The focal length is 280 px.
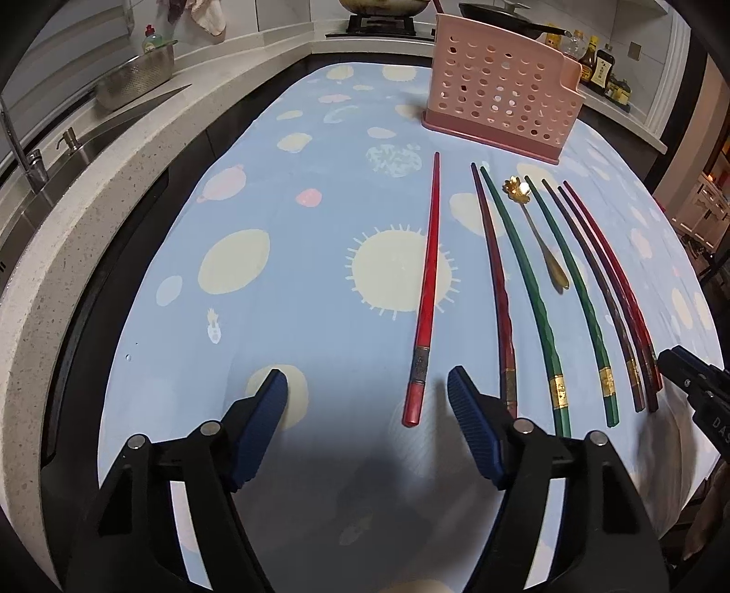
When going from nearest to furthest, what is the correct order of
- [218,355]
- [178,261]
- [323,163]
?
[218,355], [178,261], [323,163]

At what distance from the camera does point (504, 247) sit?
0.600 ft

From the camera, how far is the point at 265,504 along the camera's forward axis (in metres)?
0.098

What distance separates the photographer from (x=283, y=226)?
0.184 m

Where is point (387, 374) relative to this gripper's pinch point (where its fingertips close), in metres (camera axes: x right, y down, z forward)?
(0.011, 0.004, 0.005)

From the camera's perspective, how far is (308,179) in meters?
0.210

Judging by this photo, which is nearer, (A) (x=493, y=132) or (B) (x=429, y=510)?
(B) (x=429, y=510)

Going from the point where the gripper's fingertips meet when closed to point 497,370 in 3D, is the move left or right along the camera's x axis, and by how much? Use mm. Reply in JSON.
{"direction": "right", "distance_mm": 71}

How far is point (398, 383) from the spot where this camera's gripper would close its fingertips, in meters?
0.018

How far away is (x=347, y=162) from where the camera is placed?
0.738 ft

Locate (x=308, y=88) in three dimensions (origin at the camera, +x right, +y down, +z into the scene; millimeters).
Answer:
(-94, -341, 363)

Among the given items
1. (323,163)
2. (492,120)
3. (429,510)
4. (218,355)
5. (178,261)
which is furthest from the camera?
(492,120)

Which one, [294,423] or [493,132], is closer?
[294,423]

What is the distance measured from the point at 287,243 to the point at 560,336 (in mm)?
187

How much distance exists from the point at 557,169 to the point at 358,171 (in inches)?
9.80

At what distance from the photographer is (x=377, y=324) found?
15.0 cm

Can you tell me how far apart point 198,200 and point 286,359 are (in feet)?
0.547

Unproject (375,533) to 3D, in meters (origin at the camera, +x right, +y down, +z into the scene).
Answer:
(0.005, 0.107, 0.093)

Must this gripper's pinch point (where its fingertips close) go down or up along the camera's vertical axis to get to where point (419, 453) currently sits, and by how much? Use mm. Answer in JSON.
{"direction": "down", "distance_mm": 38}

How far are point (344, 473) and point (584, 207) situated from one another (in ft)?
1.036

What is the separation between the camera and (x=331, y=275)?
0.542 feet

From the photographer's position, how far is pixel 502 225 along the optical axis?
0.195 meters

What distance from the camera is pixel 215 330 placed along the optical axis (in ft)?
0.470

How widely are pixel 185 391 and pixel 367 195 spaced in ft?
0.593

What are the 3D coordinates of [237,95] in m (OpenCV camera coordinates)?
(-0.185, -0.290, 0.298)

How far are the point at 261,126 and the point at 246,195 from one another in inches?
5.67

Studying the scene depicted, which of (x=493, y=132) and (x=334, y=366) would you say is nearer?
(x=334, y=366)
